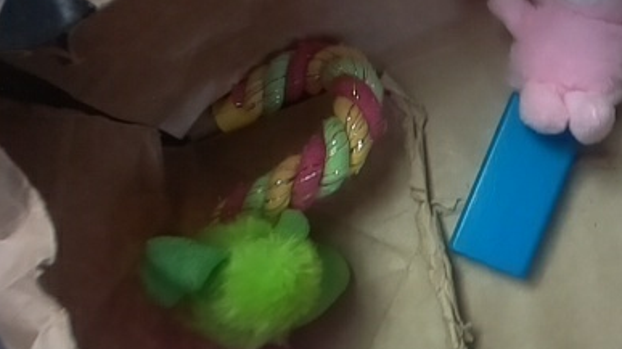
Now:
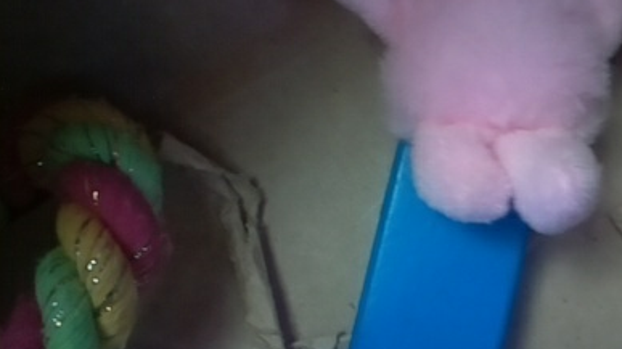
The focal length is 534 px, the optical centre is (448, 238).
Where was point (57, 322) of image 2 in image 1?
[334, 150]
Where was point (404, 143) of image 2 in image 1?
[515, 93]
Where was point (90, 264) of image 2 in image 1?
[353, 126]
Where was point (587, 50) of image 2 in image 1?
[619, 54]
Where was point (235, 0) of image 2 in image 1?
[431, 5]
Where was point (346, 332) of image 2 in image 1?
[462, 198]
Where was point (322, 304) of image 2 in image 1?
[450, 182]
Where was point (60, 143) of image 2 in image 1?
[336, 66]
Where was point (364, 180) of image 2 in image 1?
[485, 116]
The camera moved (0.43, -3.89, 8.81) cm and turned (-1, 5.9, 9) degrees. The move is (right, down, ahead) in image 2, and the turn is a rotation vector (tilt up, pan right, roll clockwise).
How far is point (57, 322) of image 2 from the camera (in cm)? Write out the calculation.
Same point in image 1: (334, 150)
Lens distortion: too large to triangulate
Estimated depth: about 8.5 cm
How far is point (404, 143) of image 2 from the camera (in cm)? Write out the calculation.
Same point in image 1: (515, 93)
Lens distortion: small
Without the rotation = (515, 93) rotated by (1, -5.9, -9) degrees = (436, 79)
Shift in y = 79 - 143 = -64 px
Pixels from centre = 79 - 238 = -159 px
Depth = (focal length * move down - pixels from centre * move ahead) / shift = (534 * (-3.89) - (-159) * 8.81) / (-64) = (-2077.26 - (-1400.79)) / (-64) = -676.47 / (-64) = 10.6 cm
